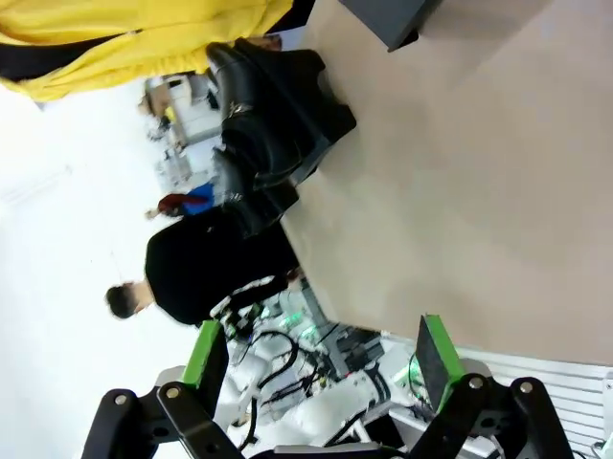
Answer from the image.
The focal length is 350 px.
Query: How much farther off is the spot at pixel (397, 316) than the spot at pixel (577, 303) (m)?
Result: 0.394m
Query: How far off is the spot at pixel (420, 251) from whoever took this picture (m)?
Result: 0.505m
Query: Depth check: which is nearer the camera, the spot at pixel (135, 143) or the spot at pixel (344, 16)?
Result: the spot at pixel (344, 16)
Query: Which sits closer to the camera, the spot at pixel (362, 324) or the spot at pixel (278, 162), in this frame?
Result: the spot at pixel (278, 162)
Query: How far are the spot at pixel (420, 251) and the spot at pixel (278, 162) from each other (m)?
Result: 0.260m
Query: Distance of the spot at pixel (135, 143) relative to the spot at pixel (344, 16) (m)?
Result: 4.566m
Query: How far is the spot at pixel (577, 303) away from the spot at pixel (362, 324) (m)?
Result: 0.623m
